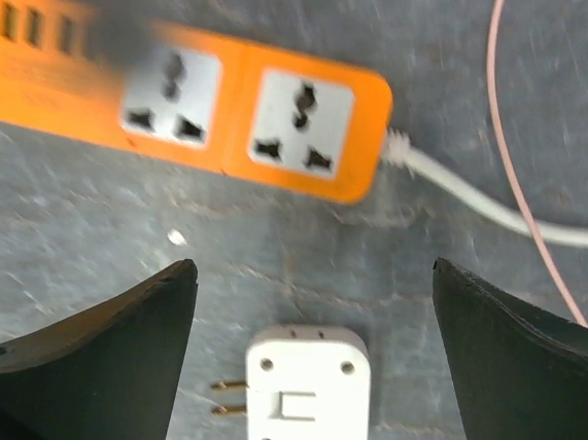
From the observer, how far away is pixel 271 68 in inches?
6.32

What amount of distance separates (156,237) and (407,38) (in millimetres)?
142

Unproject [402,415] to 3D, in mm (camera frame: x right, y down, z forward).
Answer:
(53, 96, 215)

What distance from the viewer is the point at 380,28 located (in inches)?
7.22

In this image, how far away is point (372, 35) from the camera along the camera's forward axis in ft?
0.604

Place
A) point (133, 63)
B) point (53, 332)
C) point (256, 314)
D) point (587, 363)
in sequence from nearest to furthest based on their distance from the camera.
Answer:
point (587, 363), point (53, 332), point (133, 63), point (256, 314)

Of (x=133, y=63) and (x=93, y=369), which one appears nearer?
(x=93, y=369)

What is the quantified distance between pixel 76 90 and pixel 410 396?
0.197 meters

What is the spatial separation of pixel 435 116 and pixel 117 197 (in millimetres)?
147

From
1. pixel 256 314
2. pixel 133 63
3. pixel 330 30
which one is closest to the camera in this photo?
pixel 133 63

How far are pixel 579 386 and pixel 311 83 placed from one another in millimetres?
127

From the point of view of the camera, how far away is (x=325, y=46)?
0.613 feet

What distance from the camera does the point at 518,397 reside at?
0.281 ft

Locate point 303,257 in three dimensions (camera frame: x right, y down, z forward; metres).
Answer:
(0.005, 0.017, 0.205)

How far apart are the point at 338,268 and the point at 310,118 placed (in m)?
0.074

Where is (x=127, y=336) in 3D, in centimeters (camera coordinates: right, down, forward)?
(-3.6, 2.5, 9.7)

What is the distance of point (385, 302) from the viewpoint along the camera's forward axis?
0.205 meters

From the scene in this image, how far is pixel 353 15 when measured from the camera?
7.22 inches

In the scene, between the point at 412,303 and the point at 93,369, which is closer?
the point at 93,369

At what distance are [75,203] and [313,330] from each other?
0.125m

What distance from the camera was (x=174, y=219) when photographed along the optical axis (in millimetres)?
207

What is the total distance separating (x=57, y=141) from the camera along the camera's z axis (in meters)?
0.206

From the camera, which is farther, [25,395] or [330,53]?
[330,53]
